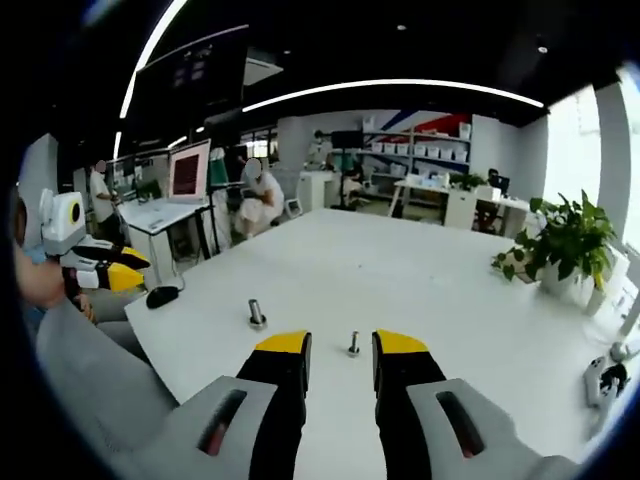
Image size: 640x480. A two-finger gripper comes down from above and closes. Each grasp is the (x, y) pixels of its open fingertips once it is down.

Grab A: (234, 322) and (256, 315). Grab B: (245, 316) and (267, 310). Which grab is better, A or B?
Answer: B

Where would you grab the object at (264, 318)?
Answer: [[247, 321], [262, 305]]

